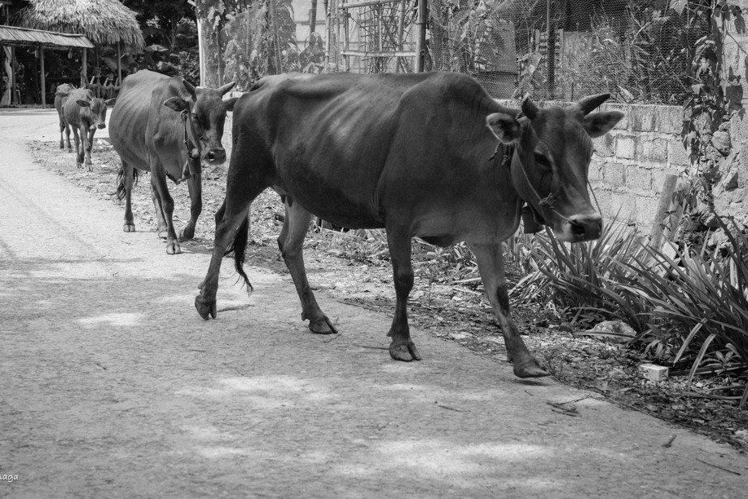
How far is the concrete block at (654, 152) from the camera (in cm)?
790.4
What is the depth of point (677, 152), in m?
7.660
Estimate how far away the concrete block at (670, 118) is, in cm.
772.3
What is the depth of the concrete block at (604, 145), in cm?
841.4
